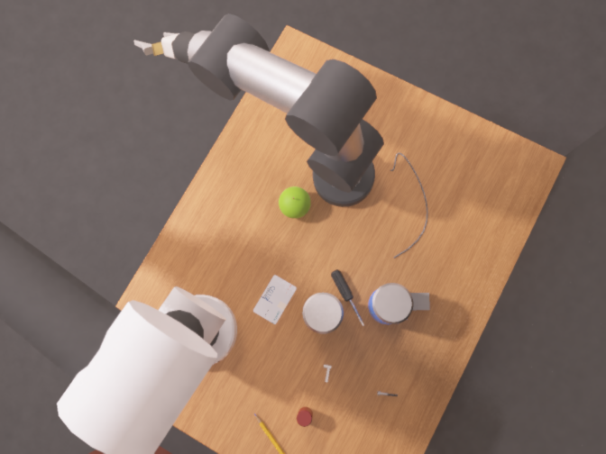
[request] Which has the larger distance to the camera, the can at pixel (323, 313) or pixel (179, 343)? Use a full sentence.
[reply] Out of the can at pixel (323, 313) and pixel (179, 343), the one further from the camera is the can at pixel (323, 313).
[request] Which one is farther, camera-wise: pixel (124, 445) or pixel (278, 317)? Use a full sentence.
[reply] Depth comparison of pixel (124, 445) and pixel (278, 317): the farther is pixel (278, 317).
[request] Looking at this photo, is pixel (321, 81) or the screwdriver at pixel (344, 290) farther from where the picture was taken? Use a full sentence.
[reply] Between pixel (321, 81) and the screwdriver at pixel (344, 290), the object deeper in the scene is the screwdriver at pixel (344, 290).
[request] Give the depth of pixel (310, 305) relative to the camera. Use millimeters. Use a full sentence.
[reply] The scene depth at pixel (310, 305) is 915 mm.
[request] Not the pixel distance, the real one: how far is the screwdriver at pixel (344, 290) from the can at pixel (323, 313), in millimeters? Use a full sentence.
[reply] The can at pixel (323, 313) lies at a distance from the screwdriver at pixel (344, 290) of about 109 mm.
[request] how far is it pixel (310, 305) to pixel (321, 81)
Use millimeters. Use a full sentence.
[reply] The distance separating pixel (310, 305) and pixel (321, 81) is roughly 397 mm.
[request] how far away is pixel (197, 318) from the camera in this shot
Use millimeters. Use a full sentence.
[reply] Pixel (197, 318) sits 835 mm from the camera.
